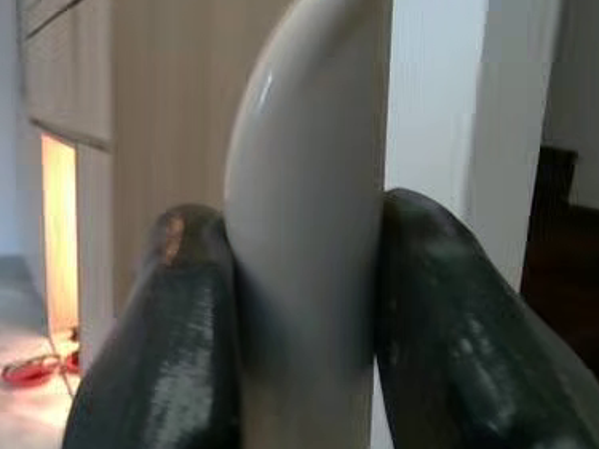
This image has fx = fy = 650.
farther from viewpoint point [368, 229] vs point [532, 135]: Point [532, 135]
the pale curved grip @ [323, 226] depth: 8.0 cm
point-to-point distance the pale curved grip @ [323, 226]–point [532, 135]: 99.5 cm
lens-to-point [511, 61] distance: 97.4 cm
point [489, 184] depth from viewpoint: 98.5 cm
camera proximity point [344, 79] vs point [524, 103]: Point [344, 79]
